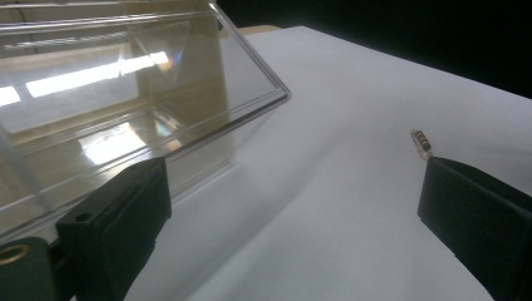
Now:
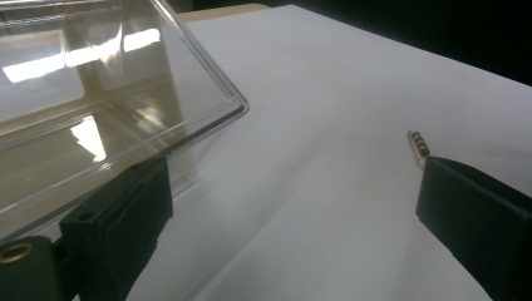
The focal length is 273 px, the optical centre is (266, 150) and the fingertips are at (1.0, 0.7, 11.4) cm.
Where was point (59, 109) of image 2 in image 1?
[111, 107]
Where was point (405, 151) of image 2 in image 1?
[410, 145]
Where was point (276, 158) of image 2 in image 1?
[301, 149]
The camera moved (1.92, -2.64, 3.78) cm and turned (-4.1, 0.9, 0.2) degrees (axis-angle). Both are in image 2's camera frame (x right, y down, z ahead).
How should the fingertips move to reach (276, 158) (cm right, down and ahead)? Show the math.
Same point in image 1: (301, 149)
Lens distortion: small
Corrected for the turn = (301, 149) rotated by (4.1, -0.9, -0.2) degrees = (297, 129)
Parallax in y = 129 − 158 = -29 px
Pixels from centre = 129 − 150 = -21 px
Depth = (focal length × move down − pixels from centre × move ahead) / parallax = (273 × (-2.64) − (-21) × 3.78) / (-29) = (-720.72 − (-79.38)) / (-29) = -641.34 / (-29) = 22.1 cm
Right of the camera = (x − centre x) × depth / focal length = (276 − 266) × 22.1 / 273 = 0.8 cm
Down from the camera = (y − centre y) × depth / focal length = (158 − 150) × 22.1 / 273 = 0.6 cm
Offset = (right, down, depth) − fingertips = (0.8, 0.6, 22.1) − (1.0, 0.7, 11.4) = (-0.2, -0.1, 10.7) cm
Between the fingers? no
